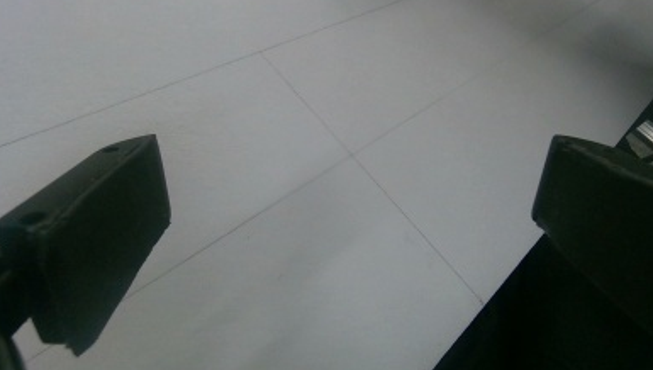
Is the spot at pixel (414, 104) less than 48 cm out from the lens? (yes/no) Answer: Yes.
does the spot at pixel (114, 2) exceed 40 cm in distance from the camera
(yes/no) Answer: No.
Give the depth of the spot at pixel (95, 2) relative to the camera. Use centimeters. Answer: 22.3 cm.
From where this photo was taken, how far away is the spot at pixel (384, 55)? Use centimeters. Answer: 26.8 cm.
